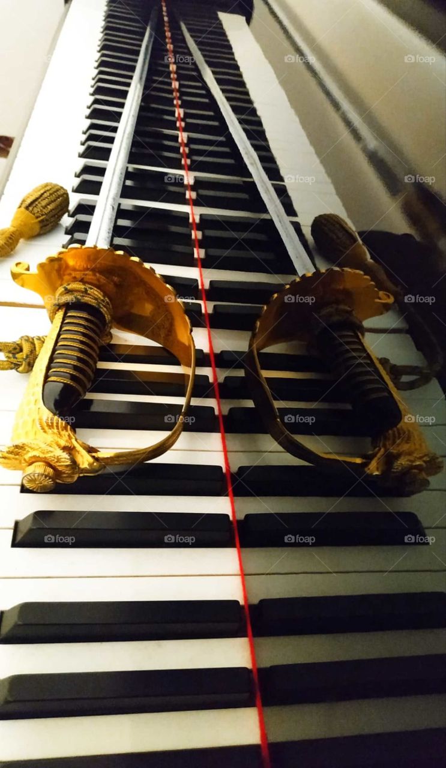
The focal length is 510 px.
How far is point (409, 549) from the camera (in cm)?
23.4
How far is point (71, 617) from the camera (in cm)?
21.6
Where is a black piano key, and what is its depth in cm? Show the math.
Position in the image: (122, 530)
Edge pixels: (14, 530), (230, 530)
Apparent span = 230 − 14 = 216 px
Physical span ≈ 10.3 cm
Depth = focal length × physical span / apparent span = 510 × 10.3 / 216 = 24.3 cm
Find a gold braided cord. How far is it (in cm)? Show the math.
Position in the image: (84, 299)
Edge pixels: (57, 290), (112, 317)
Apparent span = √((112 − 57)² + (317 − 290)²) = 61 px
Physical span ≈ 3.2 cm
Depth = focal length × physical span / apparent span = 510 × 3.2 / 61 = 26.8 cm
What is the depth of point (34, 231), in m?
0.349
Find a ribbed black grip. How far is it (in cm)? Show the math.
Position in the image: (73, 358)
Edge pixels: (56, 414), (89, 305)
Apparent span = √((89 − 56)² + (414 − 305)²) = 114 px
Physical span ≈ 5.5 cm
Depth = focal length × physical span / apparent span = 510 × 5.5 / 114 = 24.6 cm
